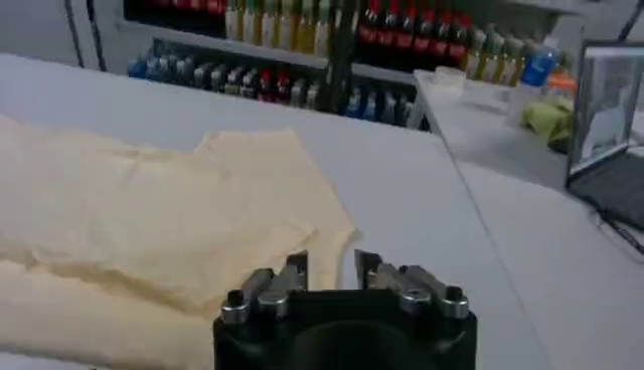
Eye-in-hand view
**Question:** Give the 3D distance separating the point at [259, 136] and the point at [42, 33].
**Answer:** 232 centimeters

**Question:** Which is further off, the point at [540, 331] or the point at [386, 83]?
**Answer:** The point at [386, 83]

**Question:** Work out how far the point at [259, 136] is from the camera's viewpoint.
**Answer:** 58 centimeters

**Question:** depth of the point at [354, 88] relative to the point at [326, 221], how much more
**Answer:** 111 centimeters

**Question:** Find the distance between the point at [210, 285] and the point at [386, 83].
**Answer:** 143 centimeters

